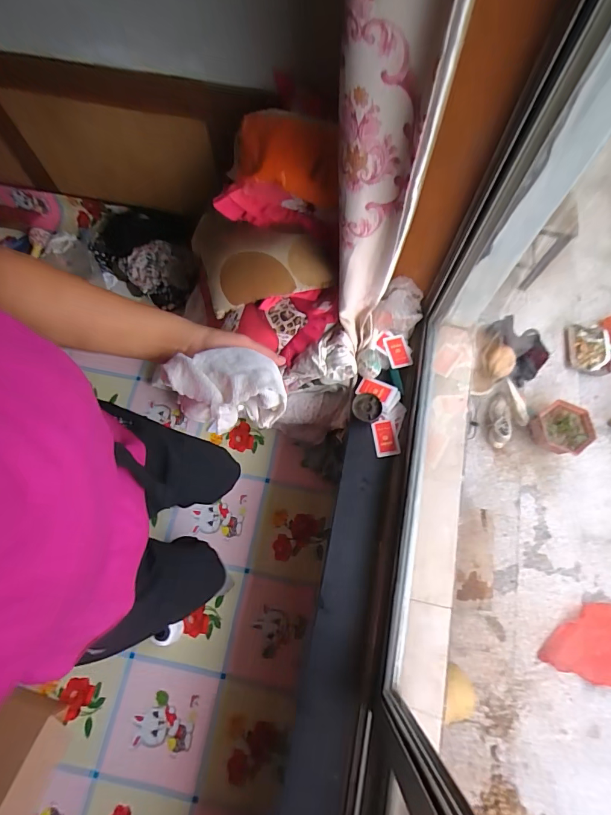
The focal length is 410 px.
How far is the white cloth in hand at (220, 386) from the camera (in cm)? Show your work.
Opposite edges: (153, 387), (280, 369)
Physical span ≈ 14.0 cm
Apparent span = √((280 − 153)² + (387 − 369)²) = 128 px
Distance from the camera = focal length × physical span ÷ apparent span = 410 × 14.0 ÷ 128 = 44.8 cm
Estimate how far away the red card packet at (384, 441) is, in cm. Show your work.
Opposite edges: (382, 419), (389, 457)
Physical span ≈ 10.2 cm
Apparent span = √((389 − 382)² + (457 − 419)²) = 39 px
Distance from the camera = focal length × physical span ÷ apparent span = 410 × 10.2 ÷ 39 = 107.2 cm
